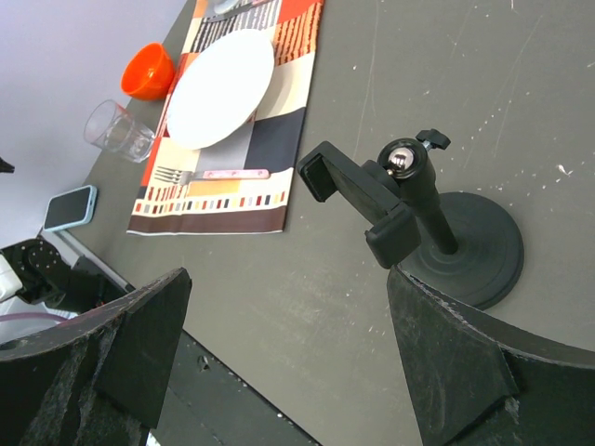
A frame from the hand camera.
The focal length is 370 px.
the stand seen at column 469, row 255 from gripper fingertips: 22.0 centimeters
